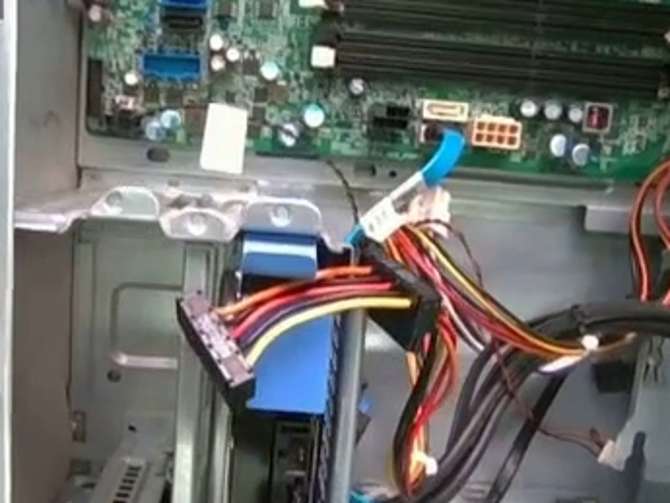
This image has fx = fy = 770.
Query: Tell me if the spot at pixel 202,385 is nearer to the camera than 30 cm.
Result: Yes.
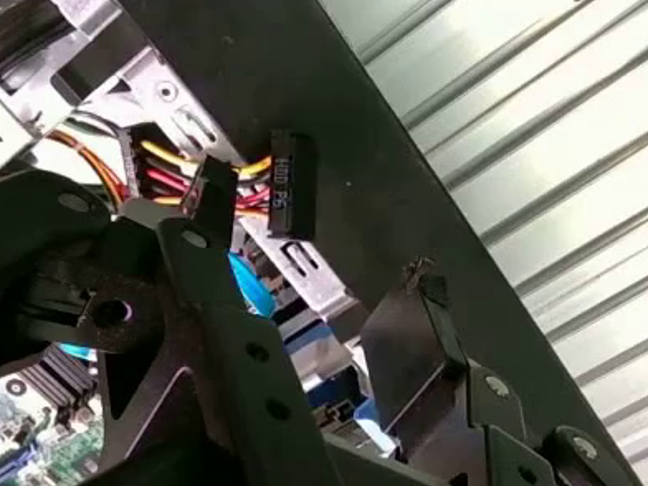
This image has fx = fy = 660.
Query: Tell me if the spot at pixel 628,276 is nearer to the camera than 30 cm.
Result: No.
